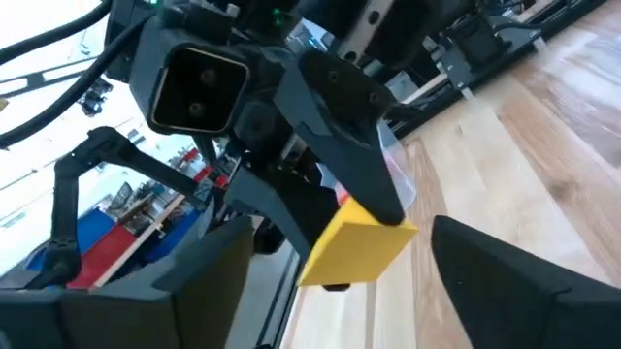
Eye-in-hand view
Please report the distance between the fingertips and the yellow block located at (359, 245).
8mm.
